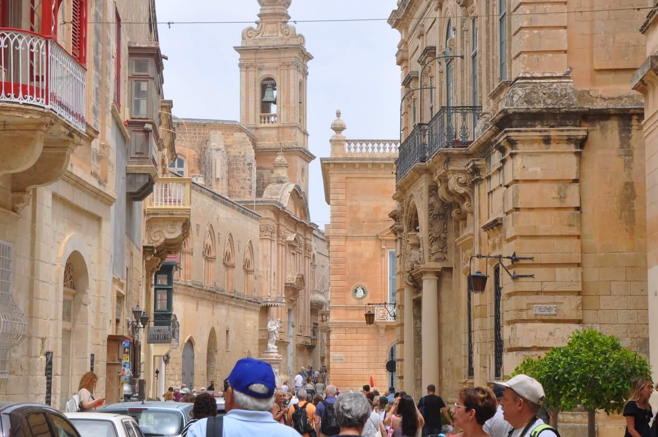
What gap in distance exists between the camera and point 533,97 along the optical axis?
78.7 ft

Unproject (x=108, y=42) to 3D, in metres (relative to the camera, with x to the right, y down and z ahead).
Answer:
(-4.01, -3.19, 24.30)

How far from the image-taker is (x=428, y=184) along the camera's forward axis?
33.5 meters

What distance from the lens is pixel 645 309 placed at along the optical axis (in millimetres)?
23784

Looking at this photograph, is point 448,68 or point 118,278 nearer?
point 118,278

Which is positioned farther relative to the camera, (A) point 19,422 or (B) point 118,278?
(B) point 118,278

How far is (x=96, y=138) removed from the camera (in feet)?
78.4

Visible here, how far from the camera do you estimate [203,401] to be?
15.6 metres

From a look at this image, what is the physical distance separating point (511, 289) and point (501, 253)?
4.44 ft

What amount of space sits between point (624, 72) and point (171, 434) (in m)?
11.7

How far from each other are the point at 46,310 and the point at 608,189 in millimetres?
10179

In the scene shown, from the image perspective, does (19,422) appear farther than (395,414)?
No

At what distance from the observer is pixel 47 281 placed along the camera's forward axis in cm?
2026

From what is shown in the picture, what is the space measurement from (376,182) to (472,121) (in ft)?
110

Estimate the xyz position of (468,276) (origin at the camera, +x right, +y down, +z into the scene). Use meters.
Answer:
(2.77, 1.15, 26.68)

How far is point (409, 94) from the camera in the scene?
4093cm

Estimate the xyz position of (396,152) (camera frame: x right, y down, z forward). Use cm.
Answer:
(321, -315, 6403)

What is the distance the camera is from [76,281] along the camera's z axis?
23565 millimetres

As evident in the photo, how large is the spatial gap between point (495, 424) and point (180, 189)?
30983mm

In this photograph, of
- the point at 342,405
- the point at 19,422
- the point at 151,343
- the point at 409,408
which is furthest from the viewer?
the point at 151,343

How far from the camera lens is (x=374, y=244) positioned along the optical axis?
203 feet

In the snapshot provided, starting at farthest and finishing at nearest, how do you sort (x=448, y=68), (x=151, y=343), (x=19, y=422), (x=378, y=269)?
(x=378, y=269) → (x=151, y=343) → (x=448, y=68) → (x=19, y=422)

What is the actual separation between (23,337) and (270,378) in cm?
1350
